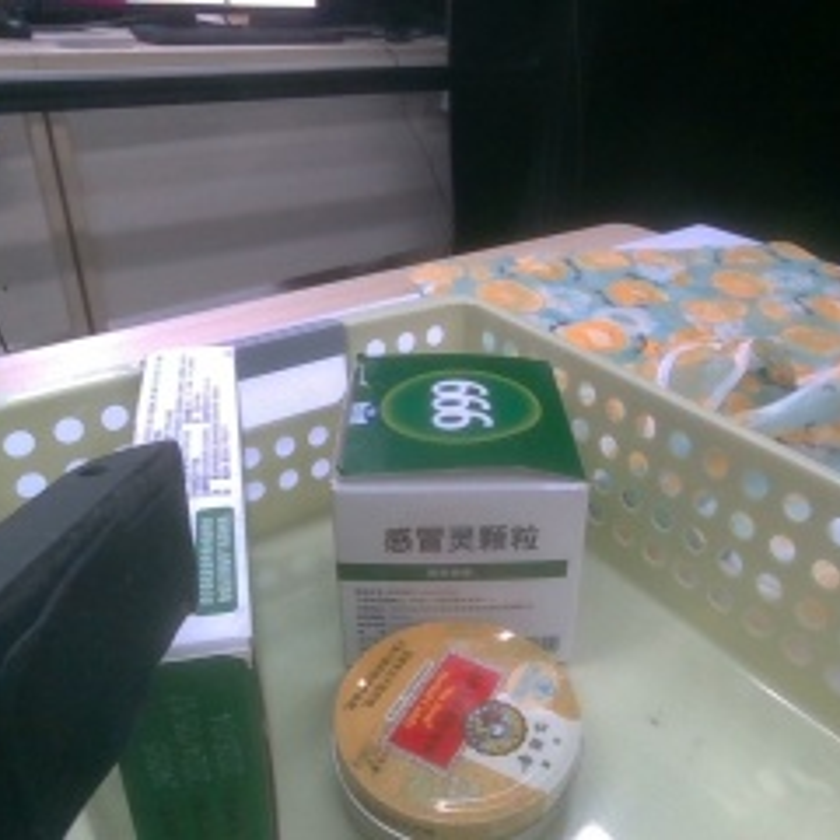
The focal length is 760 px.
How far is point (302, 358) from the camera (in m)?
0.299
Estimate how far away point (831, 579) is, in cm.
22.9
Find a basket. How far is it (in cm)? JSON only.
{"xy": [785, 726], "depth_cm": 24.4}
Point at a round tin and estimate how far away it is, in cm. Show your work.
Pixel: (456, 701)
Opposite edges: (334, 731), (579, 731)
Span in the image = 579 - 334 = 245 px
Actual span ≈ 6.8 cm
Distance from the camera = focal length * actual span / span in the image = 760 * 6.8 / 245 = 21.1 cm
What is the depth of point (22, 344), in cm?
139.0
